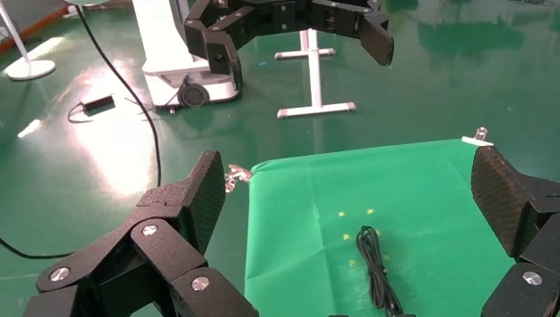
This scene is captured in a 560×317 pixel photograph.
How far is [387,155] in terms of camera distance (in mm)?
948

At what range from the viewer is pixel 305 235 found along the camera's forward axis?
0.78m

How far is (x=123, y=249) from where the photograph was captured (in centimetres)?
10.4

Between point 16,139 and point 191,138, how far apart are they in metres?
0.72

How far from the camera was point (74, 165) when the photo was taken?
1457 millimetres

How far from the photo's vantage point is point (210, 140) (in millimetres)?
1421

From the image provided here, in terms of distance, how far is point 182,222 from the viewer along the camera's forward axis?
4.46 inches

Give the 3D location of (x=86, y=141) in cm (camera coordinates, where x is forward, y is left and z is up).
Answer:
(157.5, 72.7, 6.6)

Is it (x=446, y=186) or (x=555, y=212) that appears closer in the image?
(x=555, y=212)

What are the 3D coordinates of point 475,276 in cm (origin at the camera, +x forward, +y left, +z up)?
(65.0, -33.3, -20.2)

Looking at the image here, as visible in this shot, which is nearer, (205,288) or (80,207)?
(205,288)

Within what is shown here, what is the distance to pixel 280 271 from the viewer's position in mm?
716

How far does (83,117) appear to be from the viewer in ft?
5.66

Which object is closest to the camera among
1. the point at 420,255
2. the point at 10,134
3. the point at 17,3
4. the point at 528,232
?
the point at 528,232

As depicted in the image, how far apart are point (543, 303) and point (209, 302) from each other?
63 mm

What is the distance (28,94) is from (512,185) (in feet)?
7.34

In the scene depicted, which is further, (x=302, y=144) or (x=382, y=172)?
(x=302, y=144)

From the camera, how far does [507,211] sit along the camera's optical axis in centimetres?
11.6

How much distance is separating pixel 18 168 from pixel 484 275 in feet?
4.95

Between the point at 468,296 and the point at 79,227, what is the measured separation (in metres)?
1.04

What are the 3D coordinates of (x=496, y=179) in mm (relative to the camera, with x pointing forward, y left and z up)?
(123, -71, -7)

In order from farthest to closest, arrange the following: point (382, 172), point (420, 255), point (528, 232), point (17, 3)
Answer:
point (17, 3)
point (382, 172)
point (420, 255)
point (528, 232)
